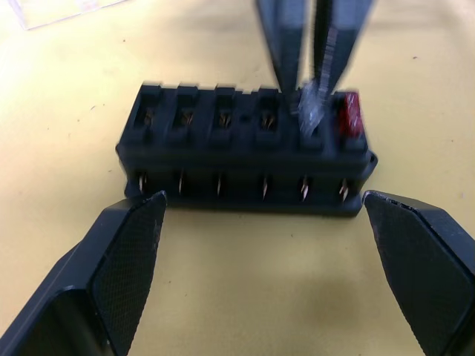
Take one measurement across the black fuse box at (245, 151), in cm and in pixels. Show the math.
Physical size ≈ 4.7 cm
Edge pixels: (243, 209), (249, 93)
Size in the image = √((249 − 243)² + (209 − 93)²) = 116 px
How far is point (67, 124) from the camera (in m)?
0.152
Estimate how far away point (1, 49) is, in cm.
19.1
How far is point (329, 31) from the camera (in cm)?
8.8
